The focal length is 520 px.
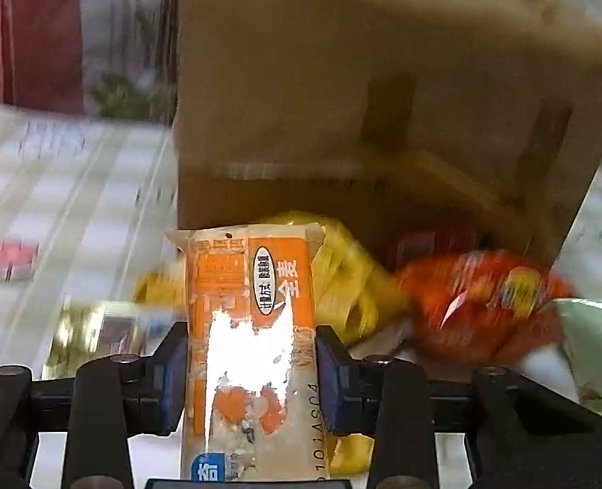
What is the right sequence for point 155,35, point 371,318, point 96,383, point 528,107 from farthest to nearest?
point 155,35 → point 528,107 → point 371,318 → point 96,383

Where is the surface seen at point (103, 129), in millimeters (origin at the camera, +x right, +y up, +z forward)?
(-212, 123, 521)

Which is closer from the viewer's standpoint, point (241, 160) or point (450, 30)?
point (450, 30)

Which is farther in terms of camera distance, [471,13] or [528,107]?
[528,107]

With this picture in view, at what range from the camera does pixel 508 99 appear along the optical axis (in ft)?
0.946

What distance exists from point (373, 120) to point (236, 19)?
98mm

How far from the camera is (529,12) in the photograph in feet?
0.827

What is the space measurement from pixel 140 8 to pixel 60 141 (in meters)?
0.305

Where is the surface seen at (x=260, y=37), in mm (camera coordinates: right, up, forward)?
(-21, 111, 263)

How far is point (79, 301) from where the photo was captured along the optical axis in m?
0.326

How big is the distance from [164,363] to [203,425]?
0.102 ft

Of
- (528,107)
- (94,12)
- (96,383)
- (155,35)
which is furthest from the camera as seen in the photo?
(155,35)

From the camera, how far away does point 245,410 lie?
13.0 centimetres

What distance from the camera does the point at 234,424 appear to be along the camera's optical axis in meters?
0.128

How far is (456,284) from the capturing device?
0.277m

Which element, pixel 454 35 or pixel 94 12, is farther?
pixel 94 12

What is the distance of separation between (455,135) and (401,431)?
25.5cm

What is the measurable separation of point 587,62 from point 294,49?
0.182m

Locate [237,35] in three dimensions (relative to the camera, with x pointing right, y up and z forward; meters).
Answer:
(-0.033, 0.112, 0.262)

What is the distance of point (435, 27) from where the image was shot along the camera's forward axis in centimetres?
26.0

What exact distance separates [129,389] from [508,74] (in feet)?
0.888

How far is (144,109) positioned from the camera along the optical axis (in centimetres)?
79.2

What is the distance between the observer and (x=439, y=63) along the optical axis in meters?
0.274
